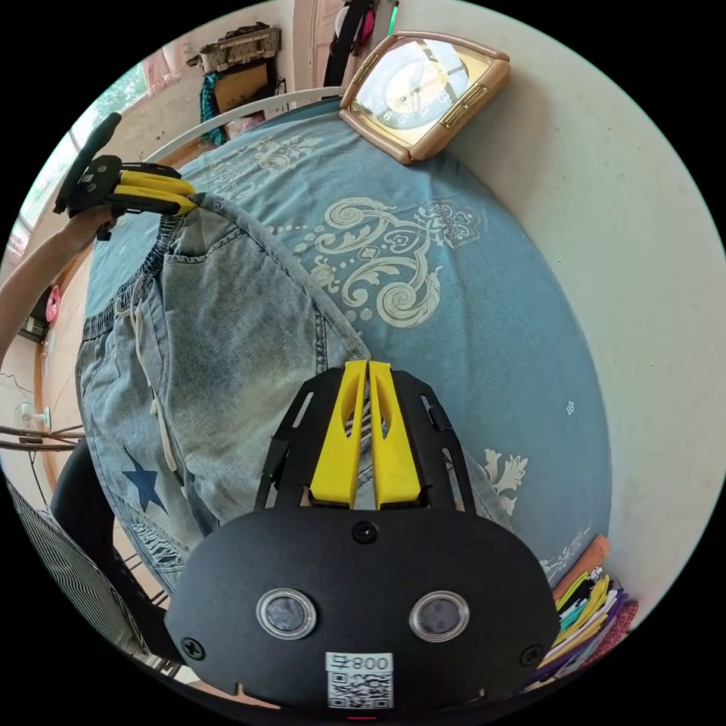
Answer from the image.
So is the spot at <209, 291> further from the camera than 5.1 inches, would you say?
yes
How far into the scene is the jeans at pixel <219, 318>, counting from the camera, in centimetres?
I'd estimate 25.0 centimetres.
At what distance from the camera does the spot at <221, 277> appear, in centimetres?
That's 25.6 centimetres.
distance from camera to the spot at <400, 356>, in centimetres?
About 28.0 centimetres from the camera.
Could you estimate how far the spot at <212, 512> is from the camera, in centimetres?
Roughly 21.0 centimetres.
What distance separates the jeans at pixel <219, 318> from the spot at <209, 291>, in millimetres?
Around 51 millimetres, point to point.
